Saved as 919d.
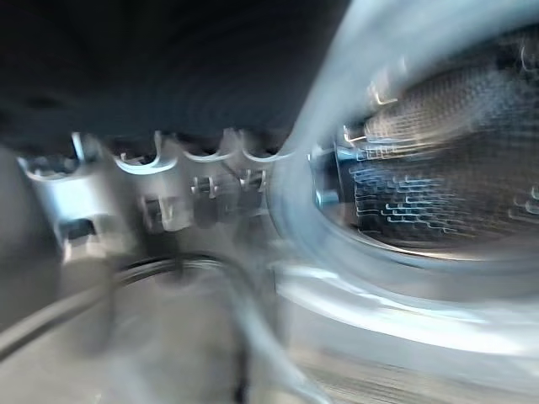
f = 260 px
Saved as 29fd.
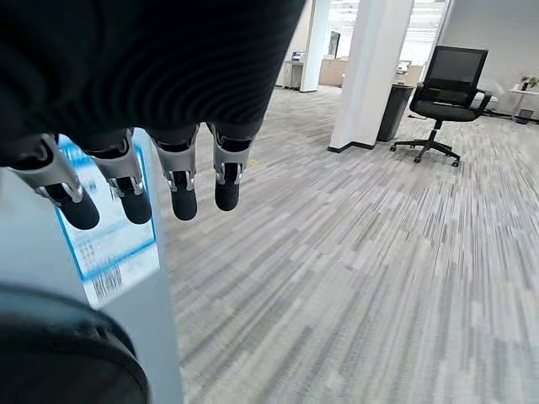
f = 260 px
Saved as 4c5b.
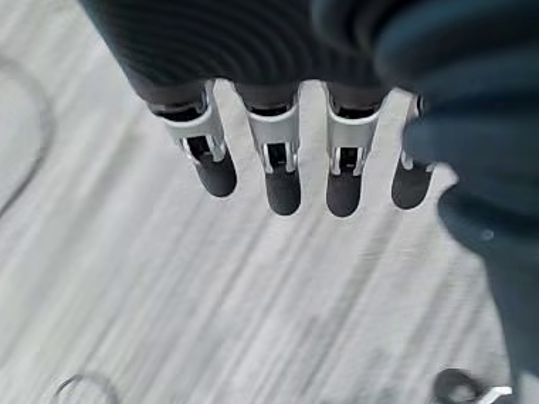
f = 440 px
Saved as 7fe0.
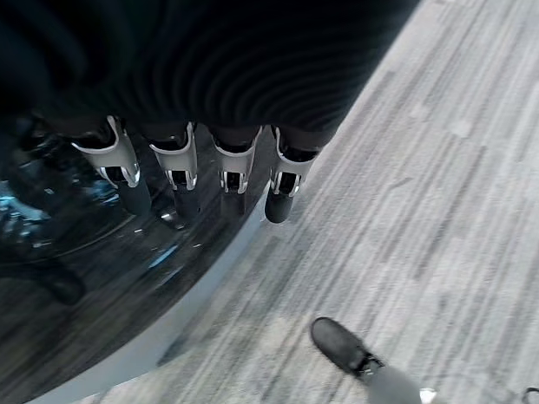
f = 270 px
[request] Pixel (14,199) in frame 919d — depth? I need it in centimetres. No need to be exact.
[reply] Roughly 9 cm.
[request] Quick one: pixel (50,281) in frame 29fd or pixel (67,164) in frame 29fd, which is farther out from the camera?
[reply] I'd go with pixel (50,281) in frame 29fd.
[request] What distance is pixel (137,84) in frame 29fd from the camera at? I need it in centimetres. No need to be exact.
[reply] 5 cm or so.
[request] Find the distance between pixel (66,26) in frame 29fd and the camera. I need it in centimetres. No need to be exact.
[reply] Maybe 4 cm.
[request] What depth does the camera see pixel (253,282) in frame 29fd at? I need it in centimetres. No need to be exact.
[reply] Roughly 96 cm.
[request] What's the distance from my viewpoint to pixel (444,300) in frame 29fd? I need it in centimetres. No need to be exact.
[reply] Maybe 96 cm.
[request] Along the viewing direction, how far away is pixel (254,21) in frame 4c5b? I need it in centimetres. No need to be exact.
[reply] Around 8 cm.
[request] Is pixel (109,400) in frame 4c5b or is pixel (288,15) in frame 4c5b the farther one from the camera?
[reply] Pixel (109,400) in frame 4c5b is the farther one.
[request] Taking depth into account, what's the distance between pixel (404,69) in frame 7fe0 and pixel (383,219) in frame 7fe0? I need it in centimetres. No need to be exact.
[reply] 39 cm or so.
